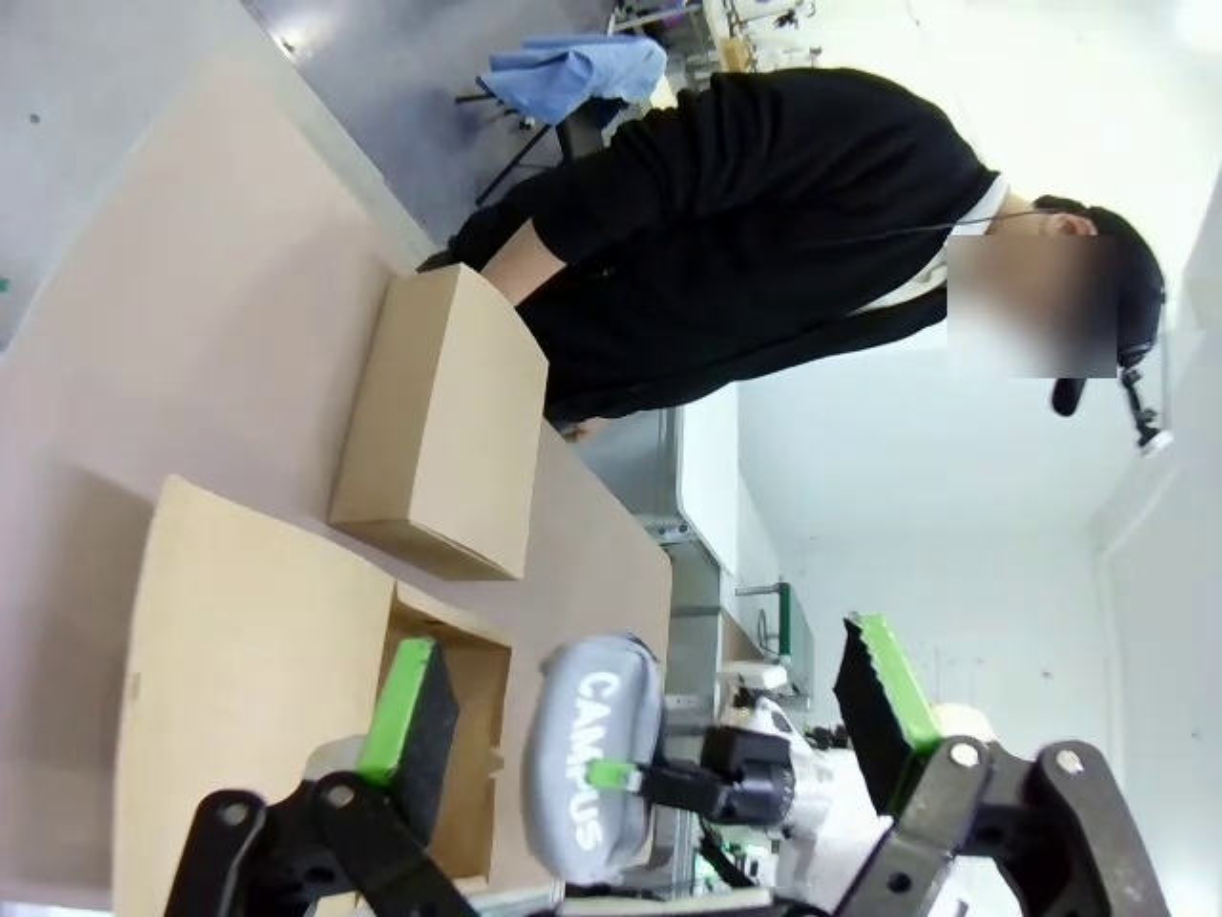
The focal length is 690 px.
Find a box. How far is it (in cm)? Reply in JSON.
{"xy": [434, 486], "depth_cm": 53.2}
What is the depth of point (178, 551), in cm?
31.1
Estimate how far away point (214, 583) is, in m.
0.331
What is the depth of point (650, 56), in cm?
207.0
